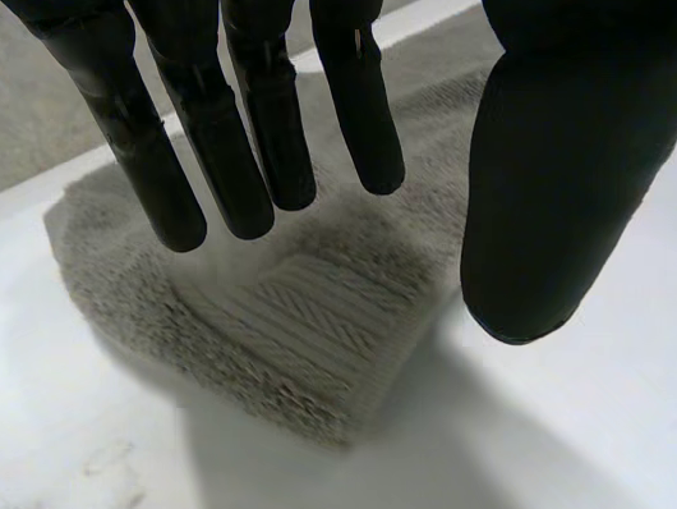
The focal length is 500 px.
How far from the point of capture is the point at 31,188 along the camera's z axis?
1.903 ft

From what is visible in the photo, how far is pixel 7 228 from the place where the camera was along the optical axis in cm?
44.9

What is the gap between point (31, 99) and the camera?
0.603m

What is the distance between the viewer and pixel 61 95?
0.615m

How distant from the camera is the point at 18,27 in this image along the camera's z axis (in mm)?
574

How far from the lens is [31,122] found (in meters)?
0.612

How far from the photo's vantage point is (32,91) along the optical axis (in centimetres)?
60.1

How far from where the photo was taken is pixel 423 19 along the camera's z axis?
2.079ft

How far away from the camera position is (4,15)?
0.565 metres
